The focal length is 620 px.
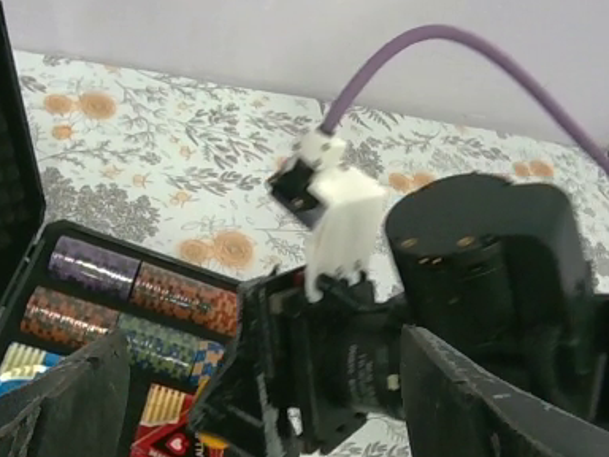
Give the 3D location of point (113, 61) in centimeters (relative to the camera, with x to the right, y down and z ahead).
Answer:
(-22.0, -19.2, 71.5)

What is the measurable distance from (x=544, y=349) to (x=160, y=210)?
0.46 m

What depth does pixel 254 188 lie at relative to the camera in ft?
2.26

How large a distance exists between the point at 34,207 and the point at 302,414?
0.30 m

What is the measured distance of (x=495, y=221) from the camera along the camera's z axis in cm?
23.5

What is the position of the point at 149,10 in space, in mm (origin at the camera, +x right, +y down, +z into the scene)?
(-166, -232, 668)

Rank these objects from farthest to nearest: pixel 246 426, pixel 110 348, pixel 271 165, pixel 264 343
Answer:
pixel 271 165 → pixel 246 426 → pixel 264 343 → pixel 110 348

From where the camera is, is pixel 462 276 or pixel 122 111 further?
pixel 122 111

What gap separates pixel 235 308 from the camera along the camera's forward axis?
20.24 inches

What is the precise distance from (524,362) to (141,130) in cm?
52.5

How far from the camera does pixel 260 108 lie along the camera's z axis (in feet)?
2.50

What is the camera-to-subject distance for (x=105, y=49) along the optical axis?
70.1 centimetres

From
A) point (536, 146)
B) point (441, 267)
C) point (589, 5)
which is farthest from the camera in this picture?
point (536, 146)

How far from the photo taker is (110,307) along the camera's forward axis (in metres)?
0.48

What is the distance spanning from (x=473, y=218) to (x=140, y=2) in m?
0.54

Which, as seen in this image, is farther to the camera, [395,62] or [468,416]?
[395,62]

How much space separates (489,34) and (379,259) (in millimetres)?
317

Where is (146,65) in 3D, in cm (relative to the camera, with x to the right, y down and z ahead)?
(-18.5, -19.0, 73.0)

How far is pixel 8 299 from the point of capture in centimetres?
46.0

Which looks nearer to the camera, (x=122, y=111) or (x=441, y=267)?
(x=441, y=267)

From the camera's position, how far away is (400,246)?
0.799 ft

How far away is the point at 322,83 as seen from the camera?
0.80 metres

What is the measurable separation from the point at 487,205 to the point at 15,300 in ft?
1.21
